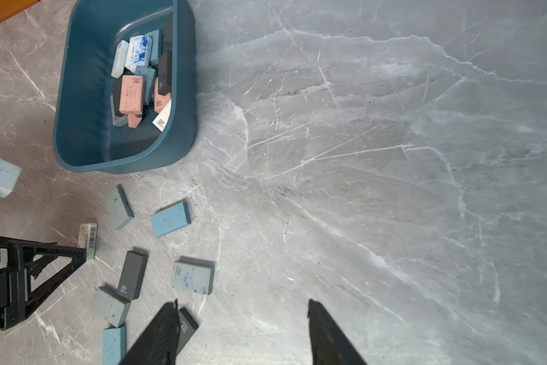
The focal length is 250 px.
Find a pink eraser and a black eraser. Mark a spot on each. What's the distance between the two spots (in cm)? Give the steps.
Pink eraser: pixel (132, 83), depth: about 30.3 cm
Black eraser: pixel (135, 263), depth: about 28.5 cm
Difference across the image: about 19.7 cm
Depth difference = 30.3 - 28.5 = 1.8 cm
Distance = sqrt(difference across the image^2 + depth difference^2) = sqrt(19.7^2 + 1.8^2) = 19.8 cm
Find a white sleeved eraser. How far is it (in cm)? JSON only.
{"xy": [122, 49], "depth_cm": 35.2}
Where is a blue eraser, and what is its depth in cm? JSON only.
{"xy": [172, 218], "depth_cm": 28.2}
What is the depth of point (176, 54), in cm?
25.3
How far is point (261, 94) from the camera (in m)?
0.289
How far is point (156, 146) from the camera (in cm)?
23.7
